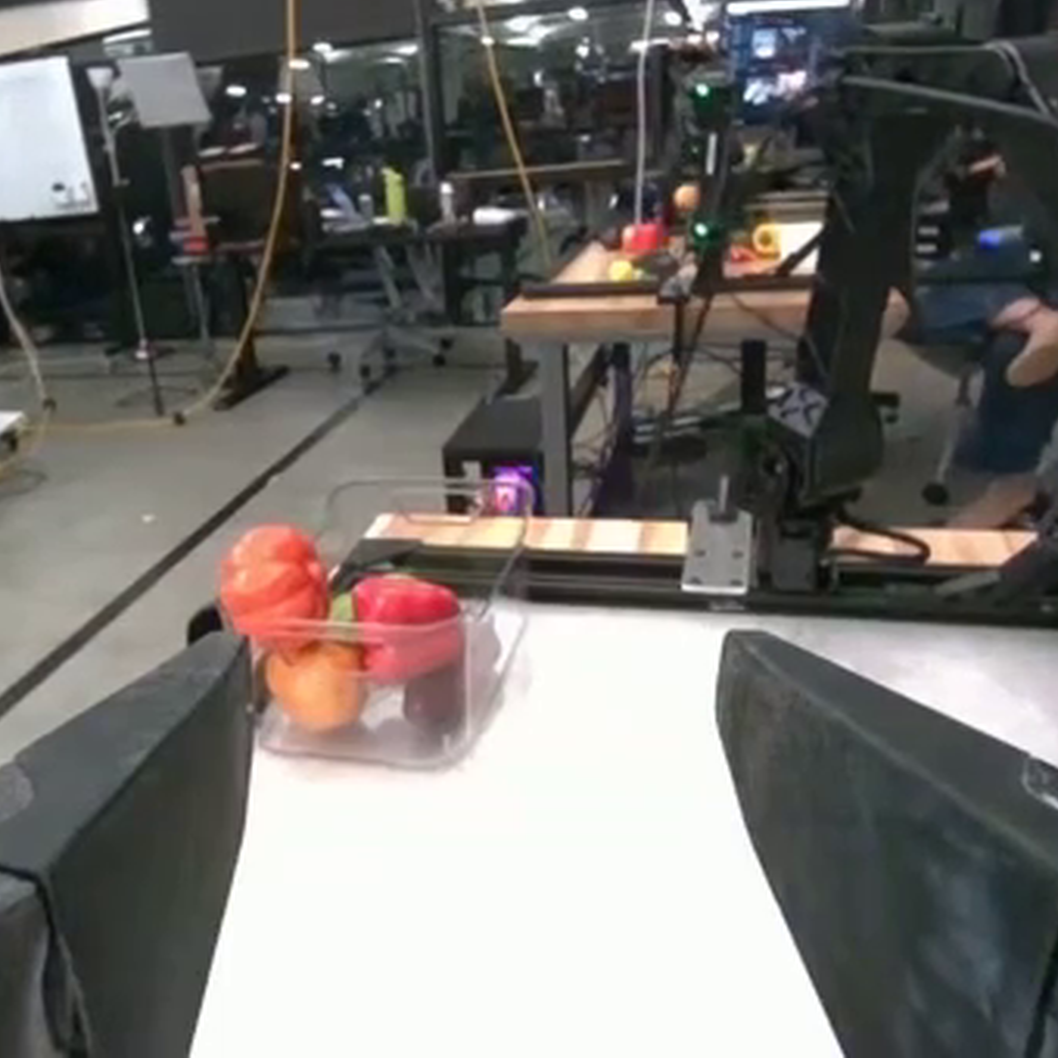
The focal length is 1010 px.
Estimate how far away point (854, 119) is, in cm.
61.2
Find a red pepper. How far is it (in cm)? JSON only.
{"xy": [406, 608], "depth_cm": 67.9}
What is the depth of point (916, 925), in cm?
7.2
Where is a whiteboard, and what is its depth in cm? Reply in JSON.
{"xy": [14, 98], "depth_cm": 445.2}
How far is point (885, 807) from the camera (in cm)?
7.5
